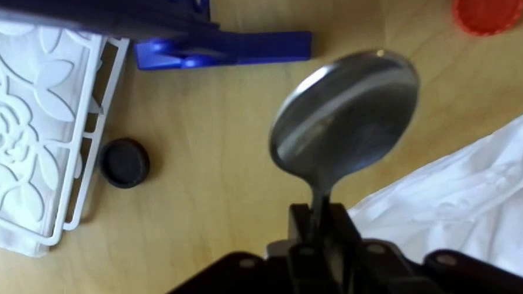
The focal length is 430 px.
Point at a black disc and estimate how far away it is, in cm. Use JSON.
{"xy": [124, 163], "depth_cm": 26.9}
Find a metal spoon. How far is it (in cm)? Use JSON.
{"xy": [345, 115], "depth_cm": 13.8}
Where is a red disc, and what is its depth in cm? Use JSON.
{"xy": [490, 2], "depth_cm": 21.5}
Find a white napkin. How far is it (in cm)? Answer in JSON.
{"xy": [502, 200], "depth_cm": 23.3}
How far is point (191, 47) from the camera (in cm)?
17.1
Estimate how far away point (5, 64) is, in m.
0.231
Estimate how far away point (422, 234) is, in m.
0.247
